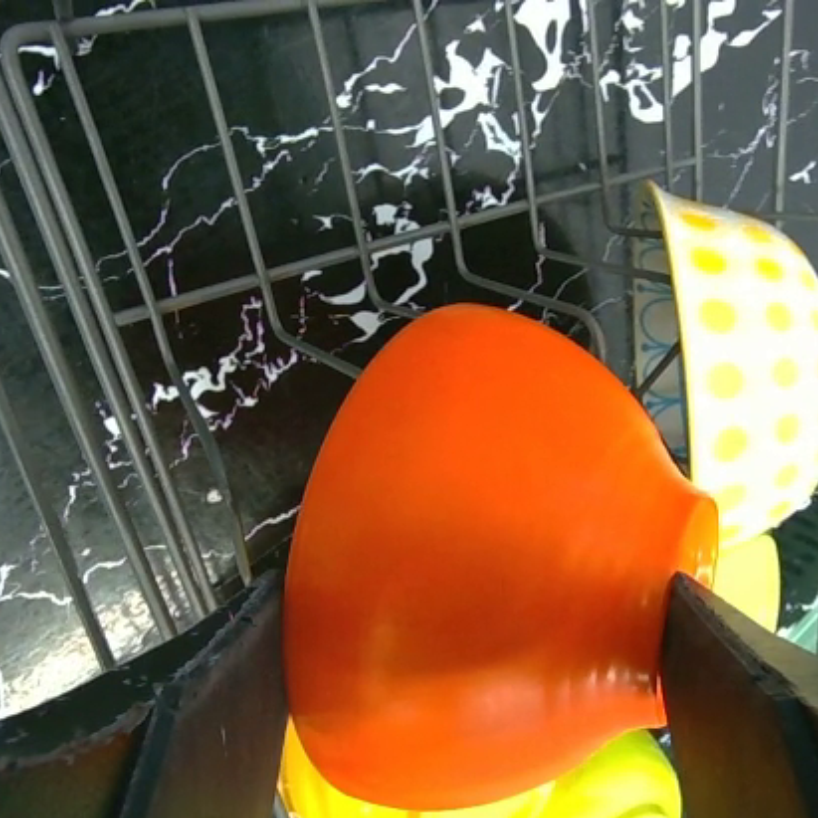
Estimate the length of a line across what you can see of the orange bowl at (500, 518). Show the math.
Actual size ≈ 9.5 cm
Edges: (413, 809), (574, 346)
Size in pixels = sqrt((574 - 413)^2 + (809 - 346)^2) = 490 px
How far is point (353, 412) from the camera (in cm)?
14.1
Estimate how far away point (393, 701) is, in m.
0.13
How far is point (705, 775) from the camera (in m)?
0.11
